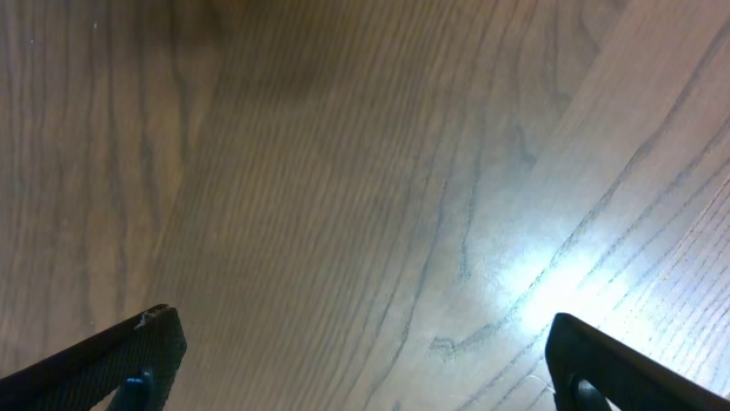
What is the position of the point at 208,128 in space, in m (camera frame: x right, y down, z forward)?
(-0.089, -0.043, 0.215)

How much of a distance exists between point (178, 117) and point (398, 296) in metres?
0.167

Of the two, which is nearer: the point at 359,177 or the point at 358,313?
the point at 359,177

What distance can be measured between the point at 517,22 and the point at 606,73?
0.178 ft

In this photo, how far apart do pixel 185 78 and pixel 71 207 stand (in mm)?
112

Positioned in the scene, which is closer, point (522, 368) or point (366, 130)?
point (366, 130)

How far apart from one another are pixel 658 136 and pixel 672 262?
0.076 meters

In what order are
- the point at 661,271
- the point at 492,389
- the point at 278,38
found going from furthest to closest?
the point at 492,389 → the point at 661,271 → the point at 278,38

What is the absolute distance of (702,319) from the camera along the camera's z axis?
23.2 centimetres

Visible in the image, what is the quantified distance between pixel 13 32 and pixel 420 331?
291mm

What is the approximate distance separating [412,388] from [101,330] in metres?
0.212

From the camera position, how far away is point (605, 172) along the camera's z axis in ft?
0.696

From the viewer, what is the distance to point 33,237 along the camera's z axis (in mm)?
237

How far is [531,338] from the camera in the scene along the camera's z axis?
0.241 metres

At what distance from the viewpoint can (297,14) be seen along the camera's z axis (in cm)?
19.7

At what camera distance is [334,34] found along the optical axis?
0.199 m

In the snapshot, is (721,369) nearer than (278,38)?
No

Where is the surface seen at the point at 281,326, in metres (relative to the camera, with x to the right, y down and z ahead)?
(-0.054, 0.078, 0.246)

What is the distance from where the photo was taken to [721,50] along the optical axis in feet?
0.636

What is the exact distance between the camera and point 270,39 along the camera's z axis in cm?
20.1

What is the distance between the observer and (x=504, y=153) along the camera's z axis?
0.695ft

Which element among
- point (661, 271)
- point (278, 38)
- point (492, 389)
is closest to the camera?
point (278, 38)

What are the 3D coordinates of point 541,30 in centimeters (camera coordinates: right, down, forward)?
(9.0, -9.0, 19.5)
